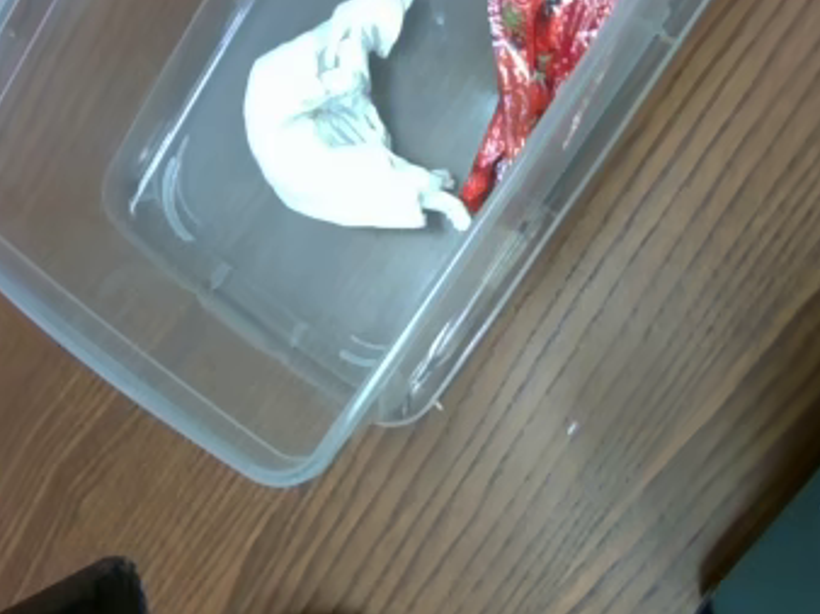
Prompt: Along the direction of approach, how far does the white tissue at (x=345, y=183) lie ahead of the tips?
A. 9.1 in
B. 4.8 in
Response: A

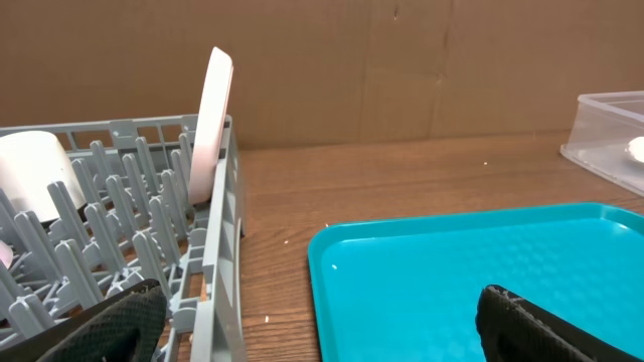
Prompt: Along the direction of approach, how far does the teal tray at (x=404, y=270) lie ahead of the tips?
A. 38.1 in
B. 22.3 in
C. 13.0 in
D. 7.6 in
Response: D

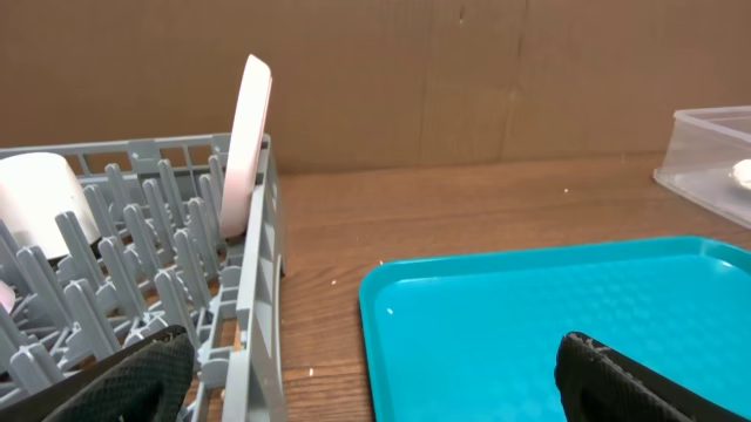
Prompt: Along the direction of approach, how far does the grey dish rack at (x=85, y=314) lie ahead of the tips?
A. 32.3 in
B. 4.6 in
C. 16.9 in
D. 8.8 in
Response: B

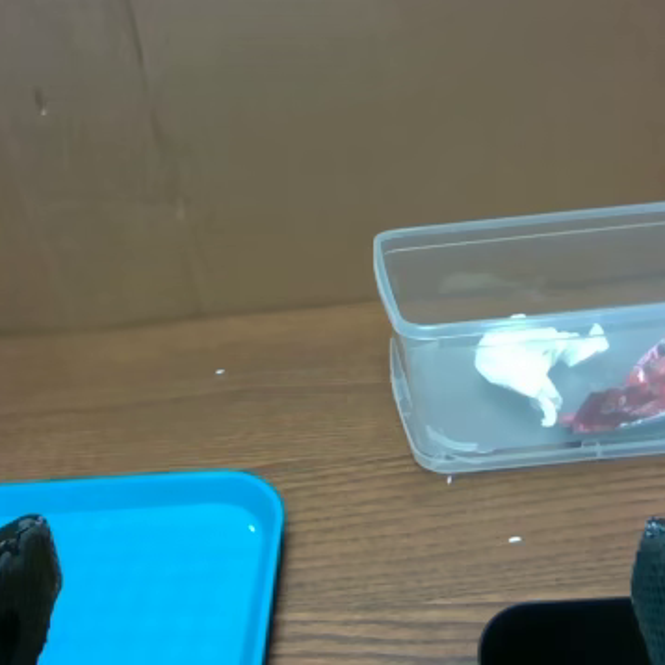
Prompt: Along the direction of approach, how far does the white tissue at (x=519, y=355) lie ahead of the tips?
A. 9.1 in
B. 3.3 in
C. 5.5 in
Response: A

